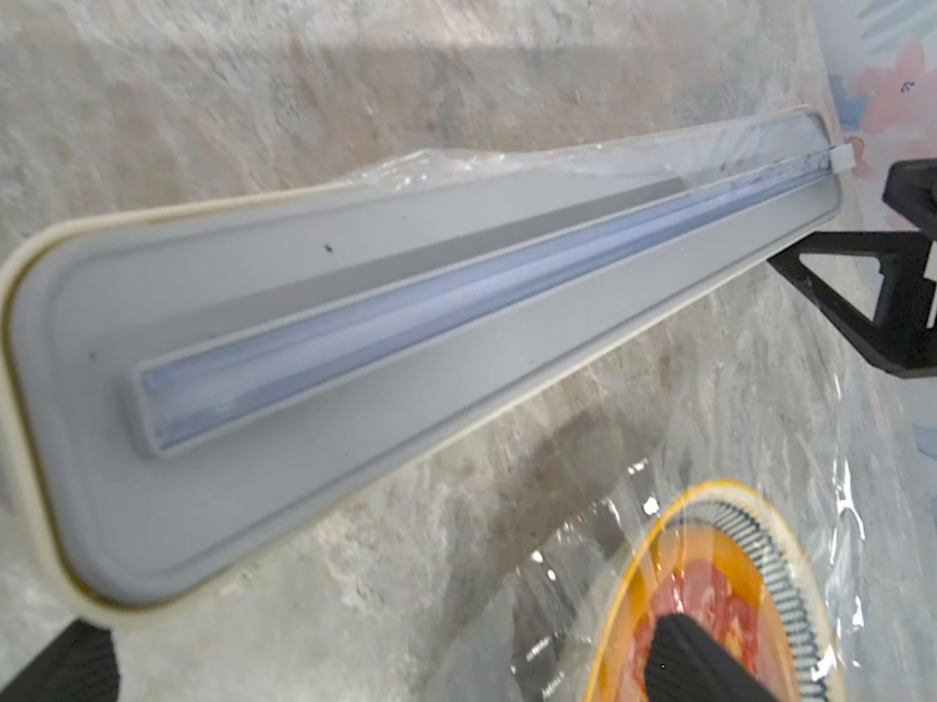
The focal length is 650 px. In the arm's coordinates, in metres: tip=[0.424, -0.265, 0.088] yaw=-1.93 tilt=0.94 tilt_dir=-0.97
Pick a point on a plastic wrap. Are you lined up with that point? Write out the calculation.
Plastic wrap: pixel (567, 585)
Where the gripper would land if lowered vertically: (191, 569)
Offset right in the image: about 0.141 m
Offset up in the image: about -0.020 m
Image right, in the arm's axes = (cos(yaw), sin(yaw)) = (cos(-1.93), sin(-1.93)) = (-0.352, -0.936)
Image up, in the arm's axes = (-sin(yaw), cos(yaw)) = (0.936, -0.352)
Move = offset right * image right + offset up * image up = 0.141 * (-0.352, -0.936) + (-0.020) * (0.936, -0.352) = (-0.068, -0.125) m
Goal = tip + move = (0.424, -0.265) + (-0.068, -0.125) = (0.356, -0.390) m
Length of the move = sqrt((-0.068)^2 + (-0.125)^2) = 0.142 m
Lined up (within 0.02 m)? 0.142 >= 0.02, so no
